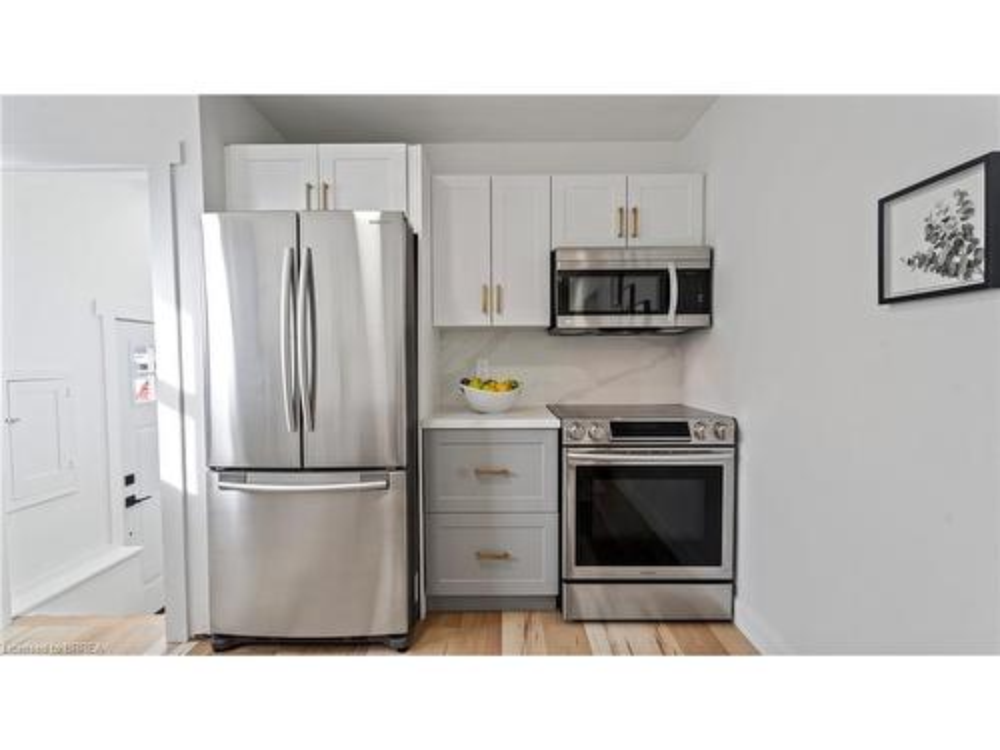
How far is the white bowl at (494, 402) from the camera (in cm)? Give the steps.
Edge pixels: (461, 393), (520, 397)
Real span ≈ 28.4 cm
Span in the image = √((520 − 461)² + (397 − 393)²) = 59 px
Focal length ≈ 530 px
Distance = focal length × real span ÷ span in the image = 530 × 28.4 ÷ 59 = 255.1 cm
